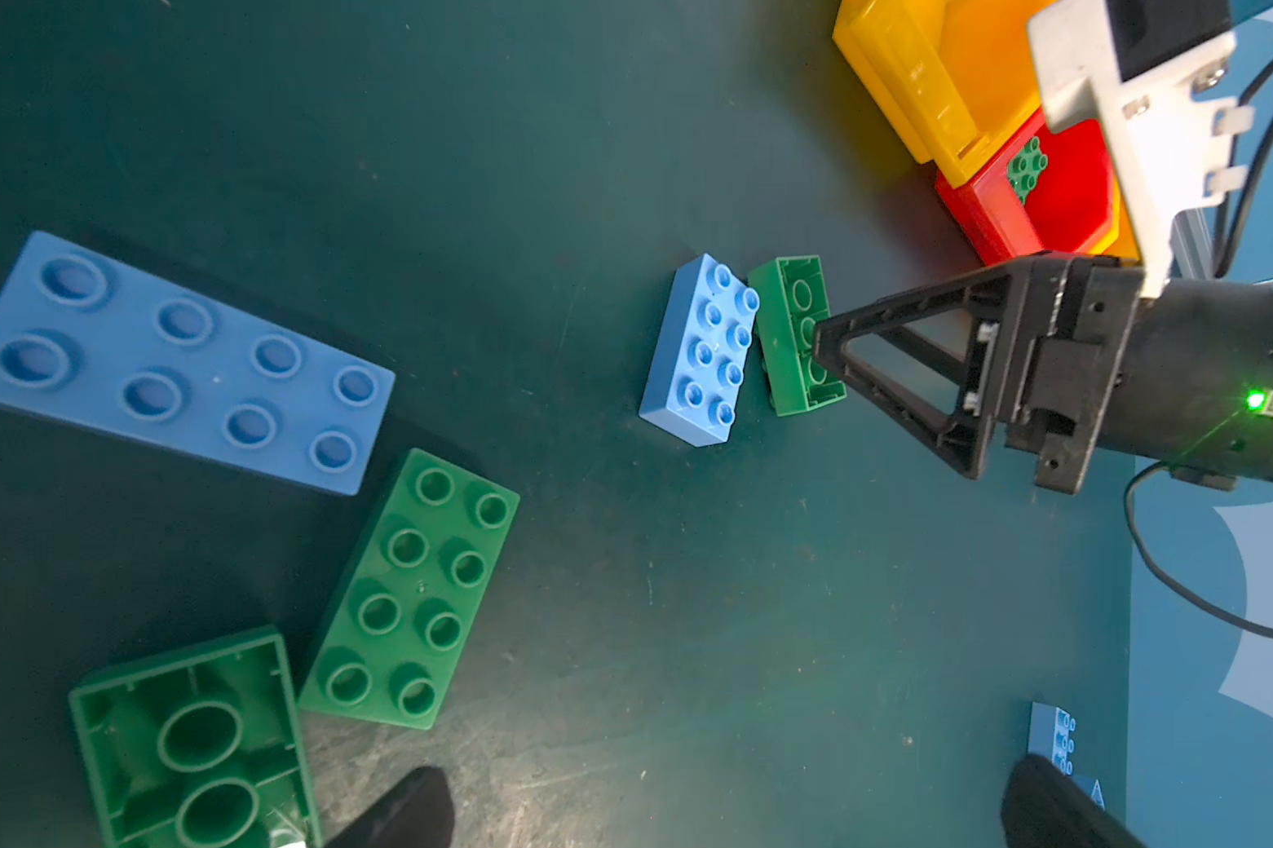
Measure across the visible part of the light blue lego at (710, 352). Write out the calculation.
Actual span ≈ 3.5 cm
Edge pixels: (658, 339), (744, 361)
Span in pixels = sqrt((744 - 658)^2 + (361 - 339)^2) = 89 px
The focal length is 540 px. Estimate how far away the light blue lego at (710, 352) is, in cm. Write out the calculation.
Depth = focal length * actual span / span in pixels = 540 * 3.5 / 89 = 21.2 cm
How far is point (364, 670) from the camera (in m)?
0.133
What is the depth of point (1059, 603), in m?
0.510
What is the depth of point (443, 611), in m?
0.146
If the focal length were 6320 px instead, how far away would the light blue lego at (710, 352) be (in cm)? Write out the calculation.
Depth = focal length * actual span / span in pixels = 6320 * 3.5 / 89 = 248.5 cm
